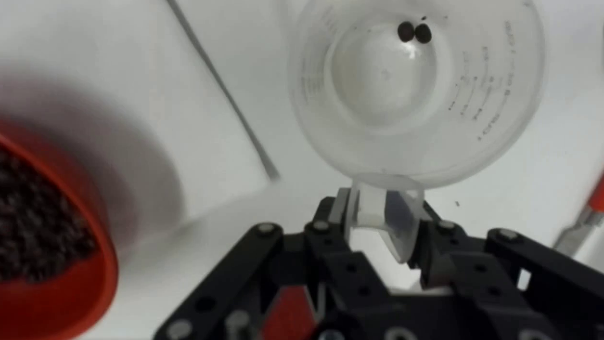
Ranking the handle located at (387, 184) and the jug located at (380, 92) by distance from the camera, which comes out farther?
The jug
Find the distance between the bowl located at (109, 266) and the camera. No need to be exact.
21 cm
If I'm looking through this camera, how far away is the surface at (448, 26)? No need to be exact.
19 cm
Measure the handle located at (387, 184) to the surface at (312, 193), straight line. No need to be exact.
10 cm
Need depth of the surface at (72, 23) from the camera. No need to be exact.
19 cm
What's farther from the viewpoint: the surface at (313, 167) or the surface at (157, 15)?
The surface at (313, 167)
So which is further, the surface at (312, 193) or the surface at (21, 134)?
The surface at (312, 193)
